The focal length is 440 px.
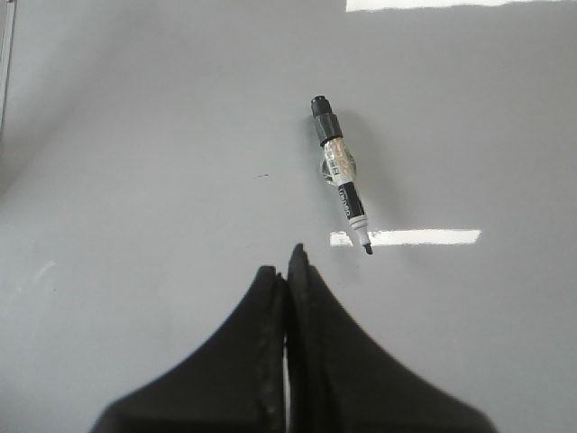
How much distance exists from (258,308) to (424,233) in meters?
0.295

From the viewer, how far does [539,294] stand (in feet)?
1.166

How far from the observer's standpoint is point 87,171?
386 mm

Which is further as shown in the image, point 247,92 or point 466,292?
point 247,92

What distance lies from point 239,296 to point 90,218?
5.65 inches

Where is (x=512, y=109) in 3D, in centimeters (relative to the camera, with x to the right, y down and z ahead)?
(19.3, -7.5, 38.4)

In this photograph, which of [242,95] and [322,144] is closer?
[322,144]

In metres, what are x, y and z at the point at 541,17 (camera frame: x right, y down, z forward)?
(0.226, -0.160, 0.399)

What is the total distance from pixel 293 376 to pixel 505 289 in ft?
1.026

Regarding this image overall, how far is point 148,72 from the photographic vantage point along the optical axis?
40.2cm

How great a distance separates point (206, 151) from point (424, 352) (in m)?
0.244

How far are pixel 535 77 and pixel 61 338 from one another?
45.5 centimetres

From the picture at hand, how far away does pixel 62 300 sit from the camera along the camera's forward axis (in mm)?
366

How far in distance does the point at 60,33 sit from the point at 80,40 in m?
0.020

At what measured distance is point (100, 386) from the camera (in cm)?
35.3

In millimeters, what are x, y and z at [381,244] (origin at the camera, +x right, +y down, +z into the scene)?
(77, 39, 367)

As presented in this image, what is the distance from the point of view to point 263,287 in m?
0.110

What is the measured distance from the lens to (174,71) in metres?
0.401

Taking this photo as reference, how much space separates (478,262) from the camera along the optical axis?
361mm

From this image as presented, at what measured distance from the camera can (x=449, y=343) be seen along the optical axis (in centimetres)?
35.1
